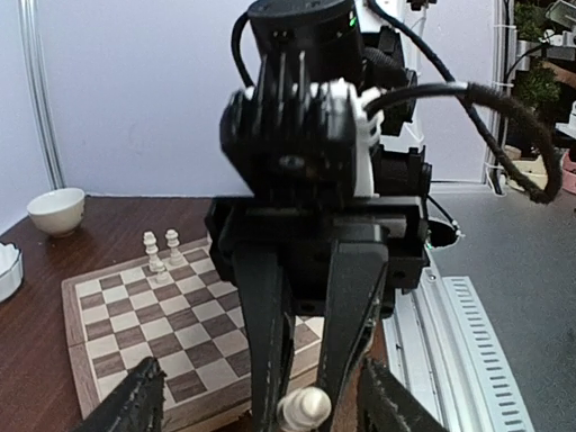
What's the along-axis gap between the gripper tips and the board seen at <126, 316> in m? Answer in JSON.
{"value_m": 0.232}
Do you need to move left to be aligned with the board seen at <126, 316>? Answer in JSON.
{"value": true}
